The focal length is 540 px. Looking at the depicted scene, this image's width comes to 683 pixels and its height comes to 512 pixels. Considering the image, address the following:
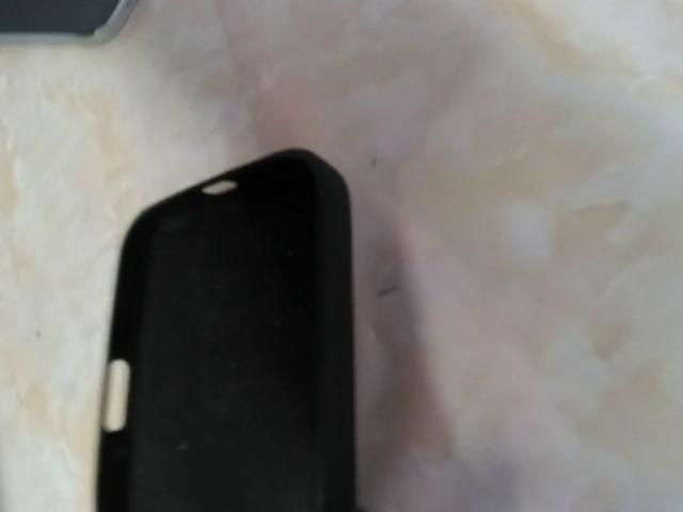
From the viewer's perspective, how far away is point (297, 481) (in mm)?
106

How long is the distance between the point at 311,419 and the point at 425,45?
0.113 meters

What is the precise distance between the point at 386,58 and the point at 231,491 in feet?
0.418

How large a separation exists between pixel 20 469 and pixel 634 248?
0.191m

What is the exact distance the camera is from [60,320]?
167 millimetres

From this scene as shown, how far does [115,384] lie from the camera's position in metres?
0.153

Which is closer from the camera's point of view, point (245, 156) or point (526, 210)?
point (526, 210)

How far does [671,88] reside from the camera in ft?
0.426

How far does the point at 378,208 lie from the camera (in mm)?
144

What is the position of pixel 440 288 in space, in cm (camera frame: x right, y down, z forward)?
(2.6, 0.8, 13.3)

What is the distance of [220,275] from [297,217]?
0.026m

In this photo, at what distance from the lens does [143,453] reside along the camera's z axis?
135 millimetres

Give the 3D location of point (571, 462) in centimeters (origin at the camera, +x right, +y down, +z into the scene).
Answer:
(5.2, 4.6, 11.1)

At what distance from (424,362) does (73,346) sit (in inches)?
4.33

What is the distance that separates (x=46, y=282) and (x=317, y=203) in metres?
0.111

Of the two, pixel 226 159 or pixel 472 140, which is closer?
pixel 472 140

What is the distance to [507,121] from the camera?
141 millimetres

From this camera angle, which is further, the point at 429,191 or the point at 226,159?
the point at 226,159

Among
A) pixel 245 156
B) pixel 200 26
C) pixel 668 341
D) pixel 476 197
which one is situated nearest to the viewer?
pixel 668 341

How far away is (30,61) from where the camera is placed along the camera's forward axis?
21.8 centimetres

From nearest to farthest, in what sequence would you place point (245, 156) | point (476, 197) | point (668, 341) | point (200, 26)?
point (668, 341) < point (476, 197) < point (245, 156) < point (200, 26)

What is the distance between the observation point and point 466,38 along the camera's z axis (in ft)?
0.503

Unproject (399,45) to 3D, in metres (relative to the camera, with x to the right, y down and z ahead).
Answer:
(0.019, -0.064, 0.159)
